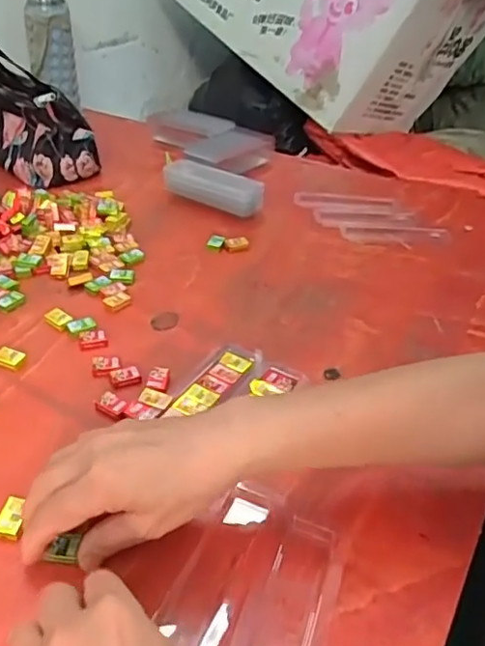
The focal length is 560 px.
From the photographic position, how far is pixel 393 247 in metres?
0.677

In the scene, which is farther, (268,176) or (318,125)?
(318,125)

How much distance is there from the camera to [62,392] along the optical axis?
17.77 inches

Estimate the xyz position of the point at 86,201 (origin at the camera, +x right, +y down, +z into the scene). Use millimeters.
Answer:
(-198, -153, 694)

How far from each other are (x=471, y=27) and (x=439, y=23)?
0.119 metres

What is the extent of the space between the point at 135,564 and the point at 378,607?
0.145m

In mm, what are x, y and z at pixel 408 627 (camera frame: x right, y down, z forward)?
(93, 173, 325)

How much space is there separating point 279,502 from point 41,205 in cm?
48.2

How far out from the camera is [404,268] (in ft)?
2.107

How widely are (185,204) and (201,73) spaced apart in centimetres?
67.6

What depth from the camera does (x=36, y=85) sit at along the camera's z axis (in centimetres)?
73.6

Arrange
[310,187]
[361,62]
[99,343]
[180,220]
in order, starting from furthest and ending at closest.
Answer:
[361,62]
[310,187]
[180,220]
[99,343]

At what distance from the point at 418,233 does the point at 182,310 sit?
1.053 feet

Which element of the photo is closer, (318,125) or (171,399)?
(171,399)

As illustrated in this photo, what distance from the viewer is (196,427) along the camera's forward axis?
1.067 feet

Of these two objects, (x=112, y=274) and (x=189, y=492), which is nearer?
(x=189, y=492)

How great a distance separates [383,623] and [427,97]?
101.9cm

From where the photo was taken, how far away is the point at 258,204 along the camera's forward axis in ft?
2.314

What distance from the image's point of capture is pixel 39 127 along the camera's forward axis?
0.731 m

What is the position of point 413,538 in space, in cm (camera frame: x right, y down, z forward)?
(10.9, 13.9, 36.9)

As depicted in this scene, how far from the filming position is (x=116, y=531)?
318mm

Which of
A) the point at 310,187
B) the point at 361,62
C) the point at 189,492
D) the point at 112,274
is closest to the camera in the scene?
the point at 189,492

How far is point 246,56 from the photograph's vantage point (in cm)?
103.1
